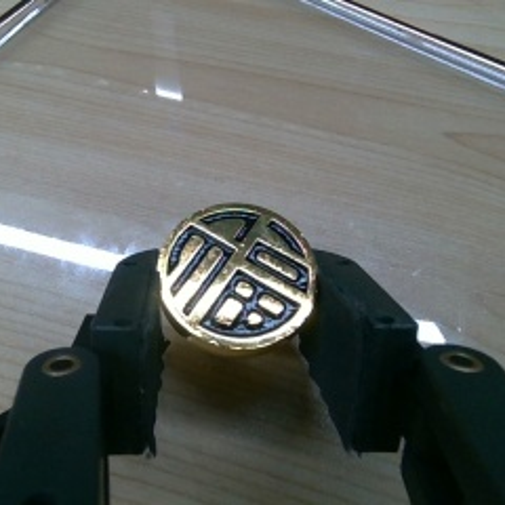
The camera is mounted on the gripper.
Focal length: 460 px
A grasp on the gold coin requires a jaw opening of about three centimetres.
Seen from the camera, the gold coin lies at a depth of nine centimetres.
